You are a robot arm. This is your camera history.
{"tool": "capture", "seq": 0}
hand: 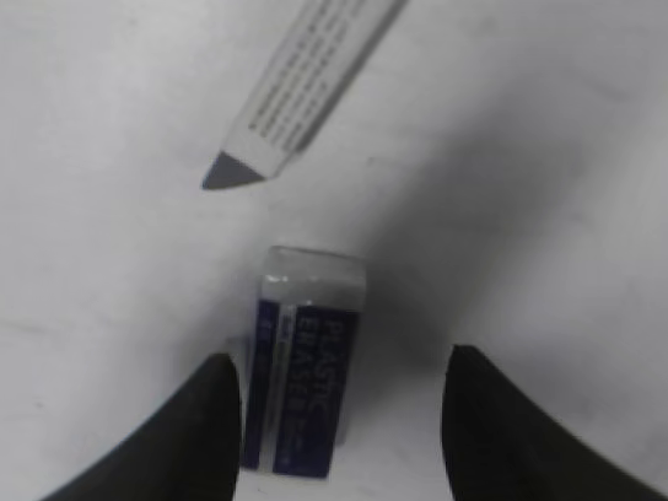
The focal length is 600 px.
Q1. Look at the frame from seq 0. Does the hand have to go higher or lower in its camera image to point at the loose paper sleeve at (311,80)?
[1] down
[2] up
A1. 2

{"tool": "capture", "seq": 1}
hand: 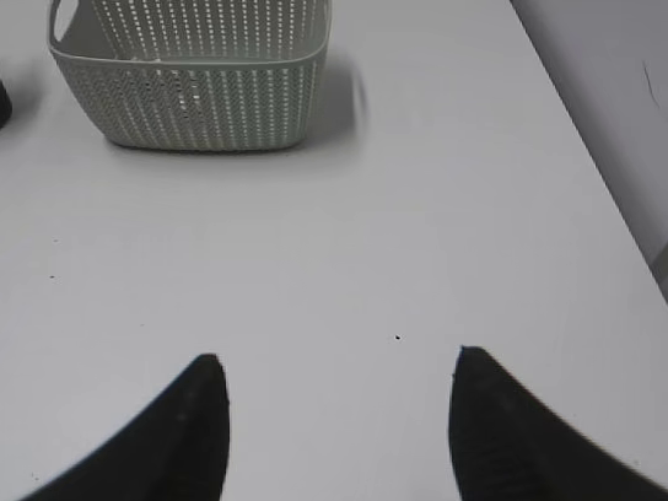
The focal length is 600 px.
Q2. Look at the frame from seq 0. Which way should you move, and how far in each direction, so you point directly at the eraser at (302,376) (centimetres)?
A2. 0.8 cm to the left; 0.4 cm up

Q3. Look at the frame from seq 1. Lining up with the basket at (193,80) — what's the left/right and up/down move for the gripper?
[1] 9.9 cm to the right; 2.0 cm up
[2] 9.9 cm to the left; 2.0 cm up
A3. 2

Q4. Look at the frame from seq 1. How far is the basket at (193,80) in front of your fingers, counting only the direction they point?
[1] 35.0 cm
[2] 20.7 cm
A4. 1

